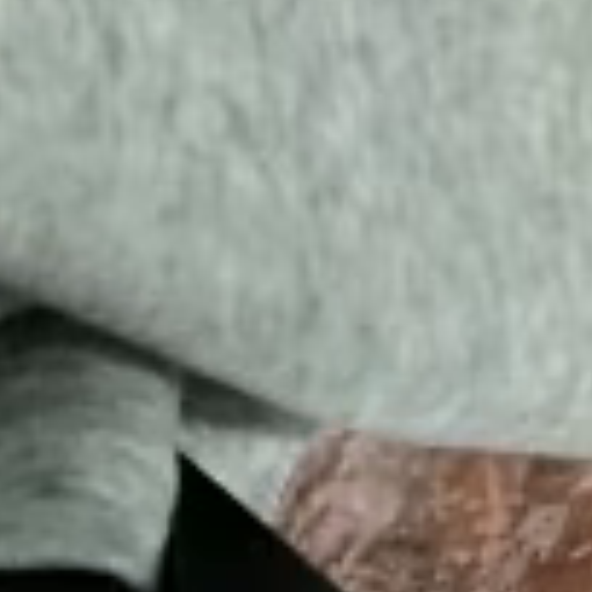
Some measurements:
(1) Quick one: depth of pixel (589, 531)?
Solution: 21.7cm.
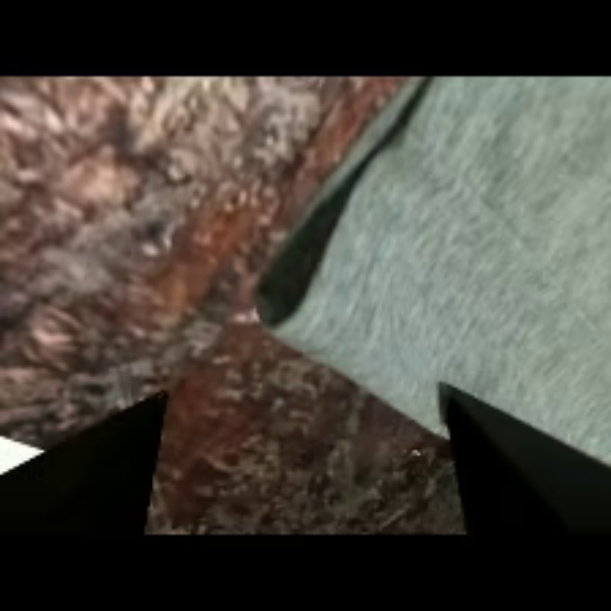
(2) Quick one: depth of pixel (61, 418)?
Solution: 13.0cm.
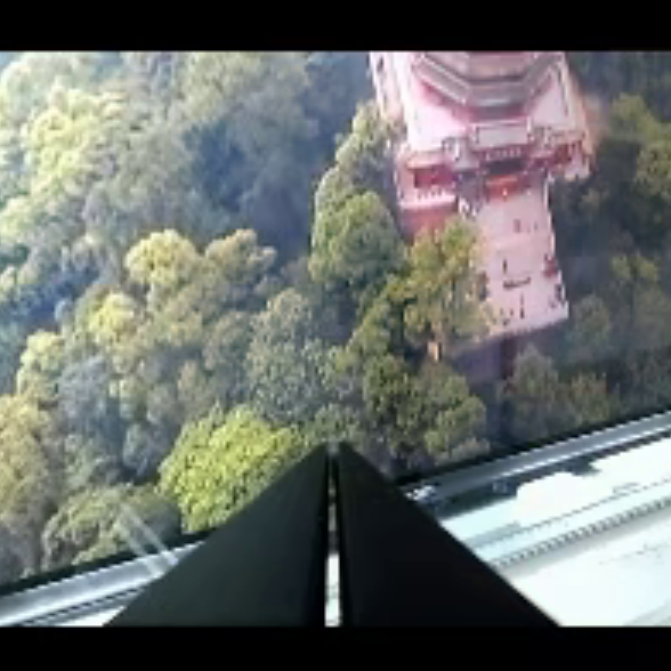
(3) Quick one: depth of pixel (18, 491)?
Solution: 29.4cm.
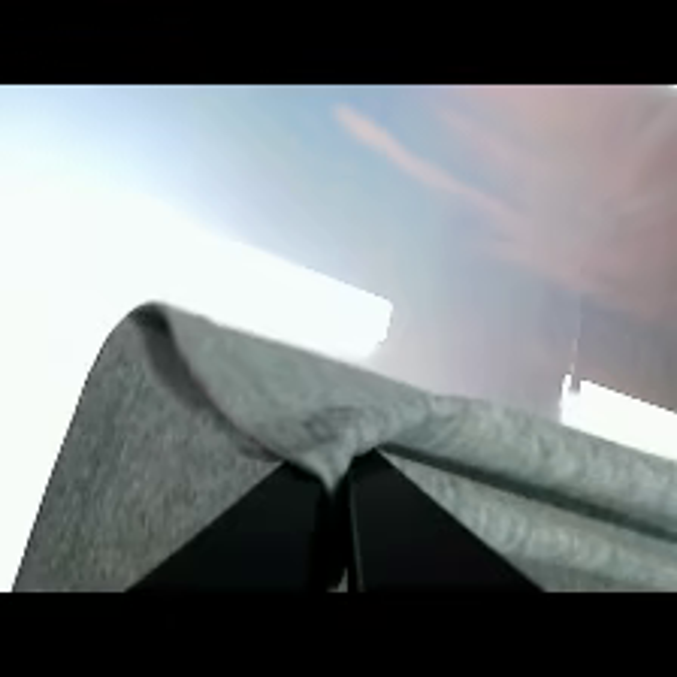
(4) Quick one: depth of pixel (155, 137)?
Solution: 31.3cm.
